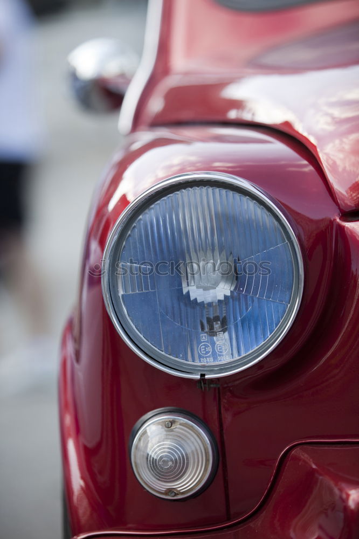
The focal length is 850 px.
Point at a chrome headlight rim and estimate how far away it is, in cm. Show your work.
Pixel: (151, 200)
Edges: (182, 174), (227, 374)
Size in pixels = √((227 − 182)² + (374 − 174)²) = 205 px
Real size ≈ 16.7 cm
Depth = focal length × real size ÷ size in pixels = 850 × 16.7 ÷ 205 = 69.2 cm
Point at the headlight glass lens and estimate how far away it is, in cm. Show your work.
Pixel: (204, 276)
Edges: (144, 357), (263, 195)
Size in pixels = √((263 − 144)² + (357 − 195)²) = 201 px
Real size ≈ 16.5 cm
Depth = focal length × real size ÷ size in pixels = 850 × 16.5 ÷ 201 = 69.8 cm
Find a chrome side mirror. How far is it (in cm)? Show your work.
Pixel: (101, 73)
Edges: (90, 110), (112, 39)
Size in pixels = √((112 − 90)² + (110 − 39)²) = 74 px
Real size ≈ 9.9 cm
Depth = focal length × real size ÷ size in pixels = 850 × 9.9 ÷ 74 = 113.7 cm
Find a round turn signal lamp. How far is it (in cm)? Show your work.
Pixel: (173, 454)
Edges: (146, 415), (200, 491)
Size in pixels = √((200 − 146)² + (491 − 415)²) = 93 px
Real size ≈ 7.9 cm
Depth = focal length × real size ÷ size in pixels = 850 × 7.9 ÷ 93 = 72.2 cm
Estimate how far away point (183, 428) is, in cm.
71.7
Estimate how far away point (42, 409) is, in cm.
141.2
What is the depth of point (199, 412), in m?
0.719
